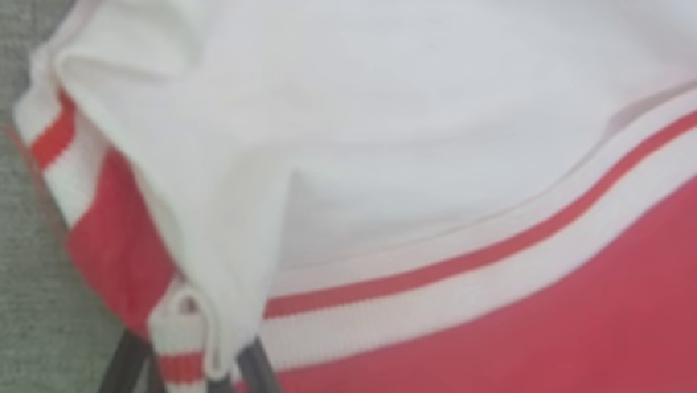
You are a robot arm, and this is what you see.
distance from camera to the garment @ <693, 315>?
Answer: Approx. 17.1 cm.
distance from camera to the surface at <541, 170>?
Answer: Approx. 14.1 cm.
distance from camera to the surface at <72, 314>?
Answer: Approx. 9.7 cm.
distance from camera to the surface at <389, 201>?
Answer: Approx. 12.1 cm.
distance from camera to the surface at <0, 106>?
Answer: Approx. 9.4 cm.
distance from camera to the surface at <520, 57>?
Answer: Approx. 14.0 cm.
